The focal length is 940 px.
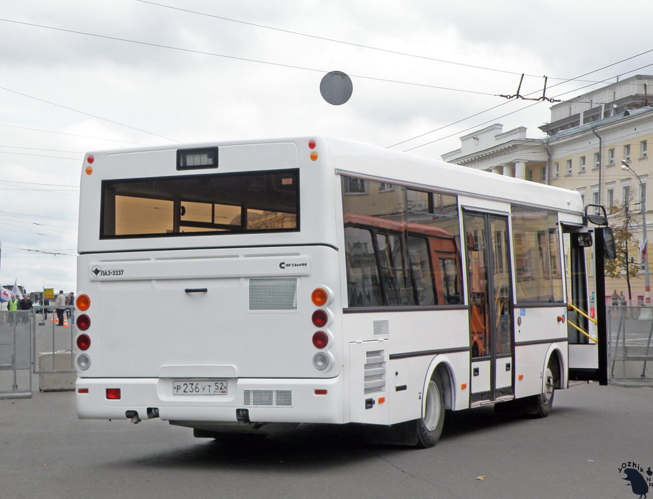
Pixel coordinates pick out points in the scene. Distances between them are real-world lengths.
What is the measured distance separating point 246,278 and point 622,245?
5253 cm

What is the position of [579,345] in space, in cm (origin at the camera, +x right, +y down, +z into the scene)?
(359, 136, 1333)

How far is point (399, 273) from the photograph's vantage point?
9.00 m

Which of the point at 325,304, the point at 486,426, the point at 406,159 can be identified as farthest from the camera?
the point at 486,426

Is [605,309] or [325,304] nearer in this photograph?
[325,304]

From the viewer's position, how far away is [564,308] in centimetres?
1293

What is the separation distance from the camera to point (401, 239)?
9.06 meters

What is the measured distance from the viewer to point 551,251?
12805 millimetres

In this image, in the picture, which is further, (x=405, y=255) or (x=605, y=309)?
(x=605, y=309)

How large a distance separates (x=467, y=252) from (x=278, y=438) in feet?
9.78

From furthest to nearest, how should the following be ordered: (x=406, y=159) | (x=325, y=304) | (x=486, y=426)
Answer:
(x=486, y=426), (x=406, y=159), (x=325, y=304)

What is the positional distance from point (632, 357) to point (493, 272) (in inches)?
337

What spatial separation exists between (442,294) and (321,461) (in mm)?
2275

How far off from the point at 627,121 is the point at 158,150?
60700 mm

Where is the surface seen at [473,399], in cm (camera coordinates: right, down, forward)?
(163, 166, 1034)

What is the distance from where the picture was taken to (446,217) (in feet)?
33.0

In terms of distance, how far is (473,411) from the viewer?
44.5 feet

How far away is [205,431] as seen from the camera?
9672 millimetres

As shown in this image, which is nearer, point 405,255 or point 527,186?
point 405,255

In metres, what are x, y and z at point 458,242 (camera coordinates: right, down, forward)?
(1.45, -0.08, 10.27)

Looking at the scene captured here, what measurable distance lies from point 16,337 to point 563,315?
9134 millimetres

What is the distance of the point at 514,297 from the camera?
37.8ft

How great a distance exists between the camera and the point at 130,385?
27.5 ft
